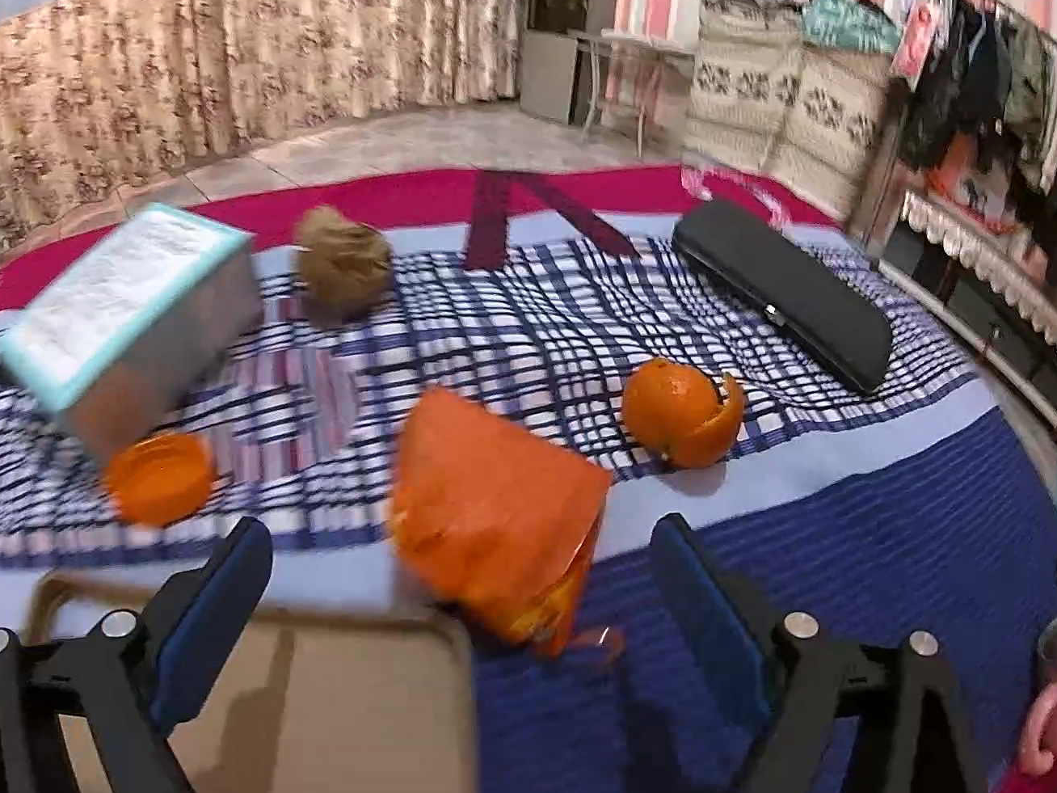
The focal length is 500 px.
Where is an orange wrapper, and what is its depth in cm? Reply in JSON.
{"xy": [499, 512], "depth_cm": 13.6}
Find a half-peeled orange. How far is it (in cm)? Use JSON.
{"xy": [681, 411], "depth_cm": 16.3}
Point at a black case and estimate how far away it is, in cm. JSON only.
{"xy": [782, 301], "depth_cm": 22.9}
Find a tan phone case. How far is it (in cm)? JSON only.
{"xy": [330, 730], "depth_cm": 10.8}
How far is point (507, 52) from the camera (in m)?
2.33
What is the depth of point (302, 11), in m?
1.64
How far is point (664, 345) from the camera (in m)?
0.21
